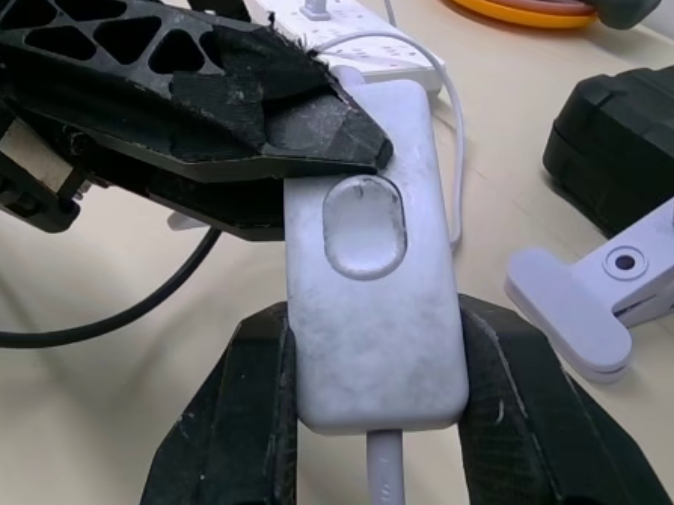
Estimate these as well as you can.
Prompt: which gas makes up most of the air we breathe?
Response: nitrogen

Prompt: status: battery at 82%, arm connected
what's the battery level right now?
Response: 82%

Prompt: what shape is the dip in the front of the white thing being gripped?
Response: it's a rounded oval, longer than it is wide.

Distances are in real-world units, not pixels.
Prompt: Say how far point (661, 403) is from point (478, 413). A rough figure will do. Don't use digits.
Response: twenty-two centimetres

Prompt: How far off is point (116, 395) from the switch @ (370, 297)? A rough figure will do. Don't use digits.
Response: fifteen centimetres

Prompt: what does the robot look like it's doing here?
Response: it seems to be handling a white device with a cable, with a second black gripper holding or pressing it near the top.

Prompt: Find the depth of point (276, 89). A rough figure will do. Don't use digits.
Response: nine centimetres

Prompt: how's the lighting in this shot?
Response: bright and fairly even

